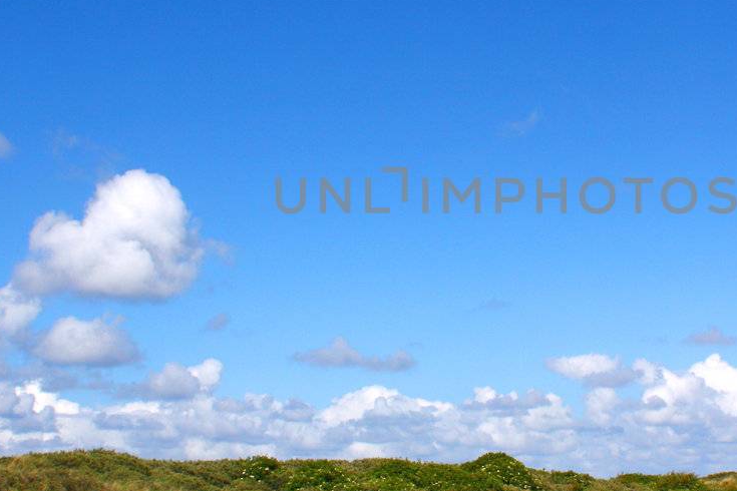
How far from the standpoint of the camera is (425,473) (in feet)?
106

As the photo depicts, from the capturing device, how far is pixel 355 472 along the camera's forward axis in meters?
32.5

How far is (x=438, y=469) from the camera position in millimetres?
32860

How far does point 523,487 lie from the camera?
34.6 m

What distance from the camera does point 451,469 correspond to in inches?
1298

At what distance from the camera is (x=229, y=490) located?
27991 mm

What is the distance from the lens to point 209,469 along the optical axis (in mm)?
30906

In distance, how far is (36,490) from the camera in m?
20.2
